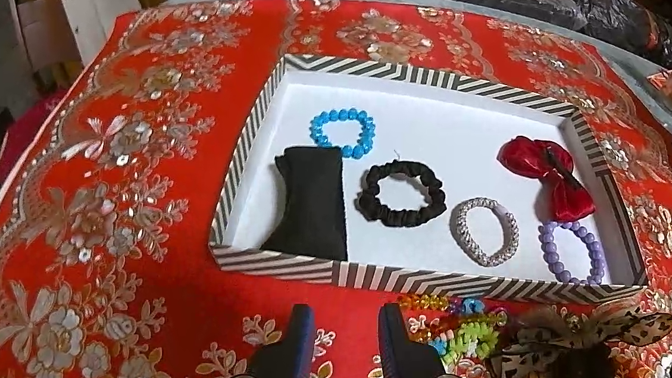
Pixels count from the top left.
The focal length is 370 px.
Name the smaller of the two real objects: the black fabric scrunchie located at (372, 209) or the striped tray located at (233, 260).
the black fabric scrunchie
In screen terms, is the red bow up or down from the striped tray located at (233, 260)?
up
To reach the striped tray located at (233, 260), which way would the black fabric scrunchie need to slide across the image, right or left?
left
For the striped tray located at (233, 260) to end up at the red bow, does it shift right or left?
right
